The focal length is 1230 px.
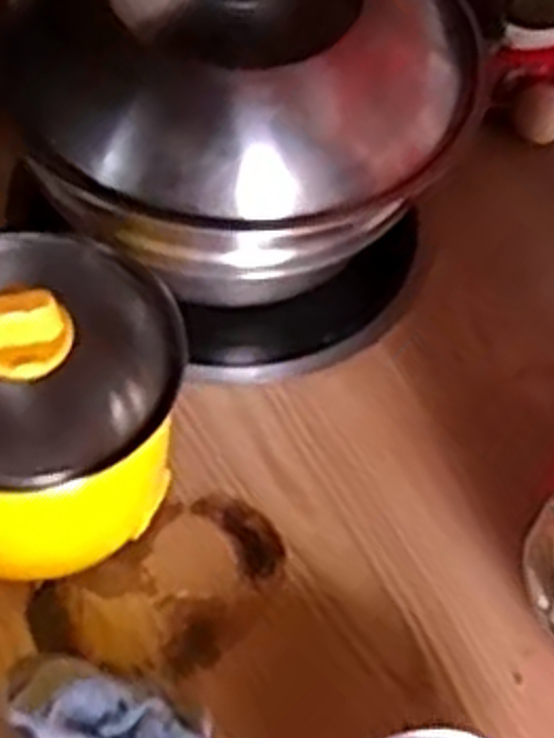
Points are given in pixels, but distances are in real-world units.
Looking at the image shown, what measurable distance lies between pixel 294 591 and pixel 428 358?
20.0cm

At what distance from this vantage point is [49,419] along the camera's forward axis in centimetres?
70.9

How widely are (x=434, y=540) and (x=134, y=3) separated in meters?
0.392

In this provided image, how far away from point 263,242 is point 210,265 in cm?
3.8

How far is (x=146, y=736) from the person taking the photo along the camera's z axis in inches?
25.54

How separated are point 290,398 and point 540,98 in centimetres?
32.0

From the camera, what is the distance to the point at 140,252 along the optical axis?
30.28 inches

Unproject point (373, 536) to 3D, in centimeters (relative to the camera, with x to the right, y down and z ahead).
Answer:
(5.9, 10.3, 77.6)

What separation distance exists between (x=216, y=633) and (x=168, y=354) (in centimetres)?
17.4

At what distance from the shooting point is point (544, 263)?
908 millimetres

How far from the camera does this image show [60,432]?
0.701 metres

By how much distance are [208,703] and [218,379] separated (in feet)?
0.729

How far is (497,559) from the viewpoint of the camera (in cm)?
77.2

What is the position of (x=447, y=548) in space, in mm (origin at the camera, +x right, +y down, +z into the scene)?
(104, 110, 774)

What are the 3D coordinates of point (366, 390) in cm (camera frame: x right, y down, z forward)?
(6.0, 1.4, 84.1)

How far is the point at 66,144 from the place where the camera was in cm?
76.3

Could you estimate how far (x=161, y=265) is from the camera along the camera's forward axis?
0.779 meters

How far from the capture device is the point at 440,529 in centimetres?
78.2
